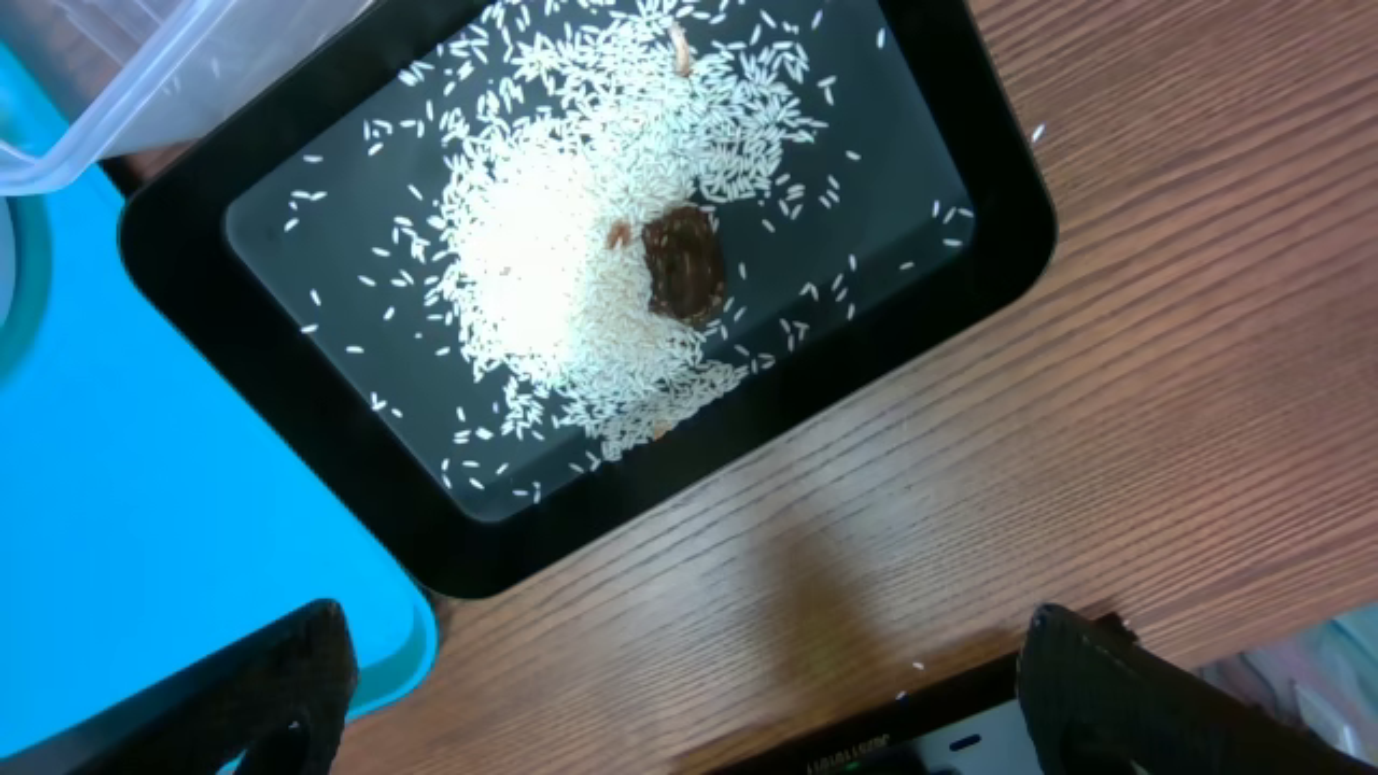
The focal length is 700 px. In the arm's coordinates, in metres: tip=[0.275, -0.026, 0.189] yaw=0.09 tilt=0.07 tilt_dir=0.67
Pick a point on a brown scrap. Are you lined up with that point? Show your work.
Brown scrap: at (683, 263)
Going straight down, the gripper lands at: (657, 296)
Gap right in the image ≈ 0.009 m
Gap up in the image ≈ 0.013 m
Image right, in the arm's axes = (cos(yaw), sin(yaw)) = (cos(0.09), sin(0.09)) = (0.996, 0.090)
Image up, in the arm's axes = (-sin(yaw), cos(yaw)) = (-0.090, 0.996)
Move = gap right · image right + gap up · image up = 0.009 · (0.996, 0.090) + 0.013 · (-0.090, 0.996) = (0.008, 0.014) m
Target = tip + move = (0.275, -0.026) + (0.008, 0.014) = (0.283, -0.012) m
Length of the move = √(0.008² + 0.014²) = 0.016 m
Lined up (within 0.02 m)? 0.016 < 0.02, so yes
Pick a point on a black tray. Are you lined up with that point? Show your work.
Black tray: at (216, 257)
Going straight down, the gripper lands at: (657, 296)
Gap right in the image ≈ -0.163 m
Gap up in the image ≈ 0.014 m
Image right, in the arm's axes = (cos(yaw), sin(yaw)) = (cos(0.09), sin(0.09)) = (0.996, 0.090)
Image up, in the arm's axes = (-sin(yaw), cos(yaw)) = (-0.090, 0.996)
Move = gap right · image right + gap up · image up = -0.163 · (0.996, 0.090) + 0.014 · (-0.090, 0.996) = (-0.164, -0.001) m
Target = tip + move = (0.275, -0.026) + (-0.164, -0.001) = (0.111, -0.027) m
Length of the move = √((-0.164)² + (-0.001)²) = 0.164 m
Lined up (within 0.02 m)? 0.164 ≥ 0.02, so no
